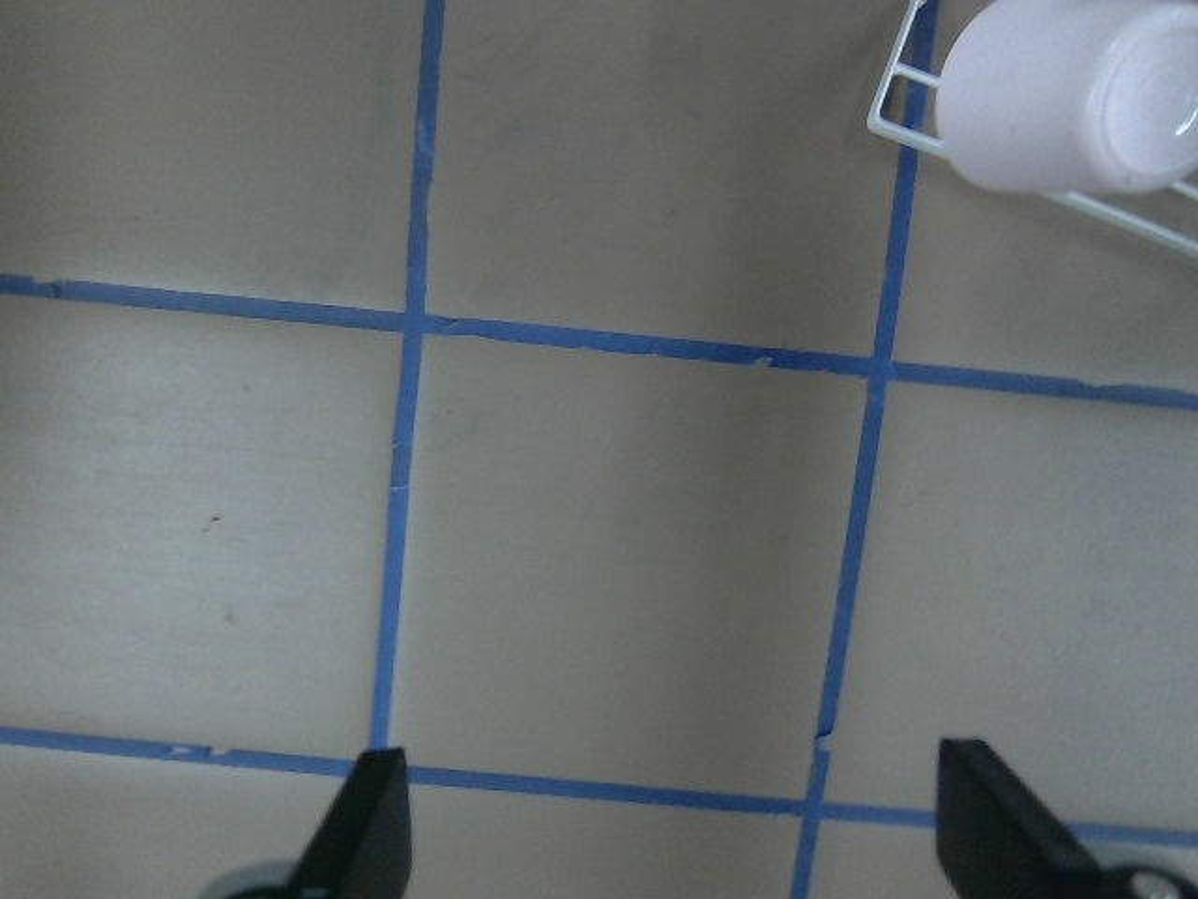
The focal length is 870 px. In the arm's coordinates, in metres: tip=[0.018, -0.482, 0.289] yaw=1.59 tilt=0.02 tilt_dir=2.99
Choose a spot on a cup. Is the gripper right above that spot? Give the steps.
Cup: at (1062, 94)
Going straight down, the gripper lands at: (626, 522)
Gap right in the picture ≈ 0.141 m
Gap up in the picture ≈ 0.164 m
Picture right, in the arm's axes = (cos(yaw), sin(yaw)) = (cos(1.59), sin(1.59)) = (-0.019, 1.000)
Picture up, in the arm's axes = (-sin(yaw), cos(yaw)) = (-1.000, -0.019)
Move = gap right * picture right + gap up * picture up = 0.141 * (-0.019, 1.000) + 0.164 * (-1.000, -0.019) = (-0.167, 0.138) m
Target = tip + move = (0.018, -0.482) + (-0.167, 0.138) = (-0.149, -0.344) m
Distance to move = sqrt((-0.167)^2 + 0.138^2) = 0.217 m
Lined up (within 0.02 m)? 0.217 >= 0.02, so no
